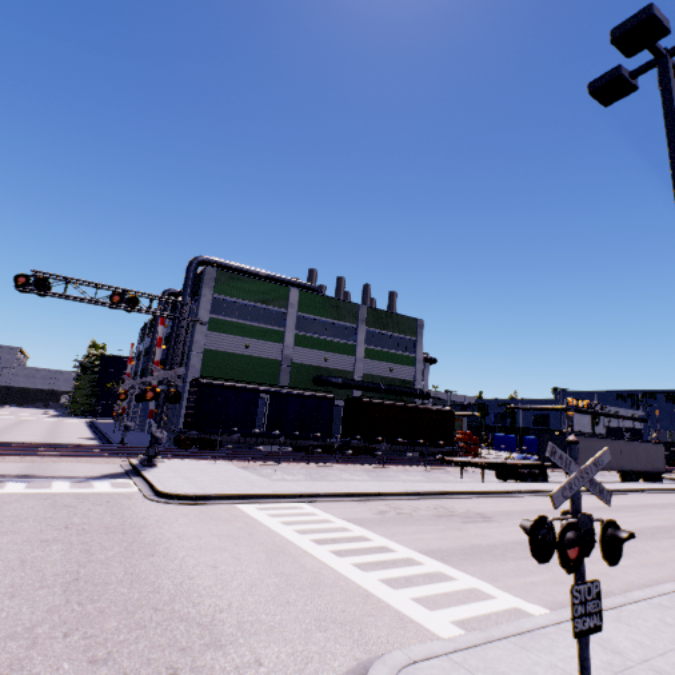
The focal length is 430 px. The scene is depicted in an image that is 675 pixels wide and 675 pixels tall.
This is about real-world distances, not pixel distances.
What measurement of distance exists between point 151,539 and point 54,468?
504 inches

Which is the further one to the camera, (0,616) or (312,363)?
(312,363)

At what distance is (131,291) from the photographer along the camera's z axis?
2341 centimetres

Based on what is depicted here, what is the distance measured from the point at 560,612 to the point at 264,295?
34.3m

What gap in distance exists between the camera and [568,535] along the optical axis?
151 inches

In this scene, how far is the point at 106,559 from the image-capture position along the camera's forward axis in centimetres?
938

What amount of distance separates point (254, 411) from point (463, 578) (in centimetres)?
2379

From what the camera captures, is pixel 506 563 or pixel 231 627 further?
pixel 506 563

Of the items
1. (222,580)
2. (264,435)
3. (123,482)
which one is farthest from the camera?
(264,435)

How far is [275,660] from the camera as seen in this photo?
6121mm

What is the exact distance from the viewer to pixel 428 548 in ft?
40.2

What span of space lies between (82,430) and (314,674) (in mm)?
50464

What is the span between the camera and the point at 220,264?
125 feet

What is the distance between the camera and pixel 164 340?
48.7m

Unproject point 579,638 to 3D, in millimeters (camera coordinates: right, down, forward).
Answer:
(2123, 2627, 3913)

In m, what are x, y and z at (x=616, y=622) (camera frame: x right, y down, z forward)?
(4.81, 4.88, 7.66)

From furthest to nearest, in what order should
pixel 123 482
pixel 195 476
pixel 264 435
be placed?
1. pixel 264 435
2. pixel 195 476
3. pixel 123 482

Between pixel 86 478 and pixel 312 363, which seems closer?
pixel 86 478

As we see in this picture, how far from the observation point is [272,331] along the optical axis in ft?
129

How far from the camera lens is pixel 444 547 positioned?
12531 millimetres

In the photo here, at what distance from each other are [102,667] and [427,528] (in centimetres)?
1101

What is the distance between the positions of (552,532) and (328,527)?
1060 centimetres

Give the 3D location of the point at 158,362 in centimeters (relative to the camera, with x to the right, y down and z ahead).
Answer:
(-954, 128, 2290)
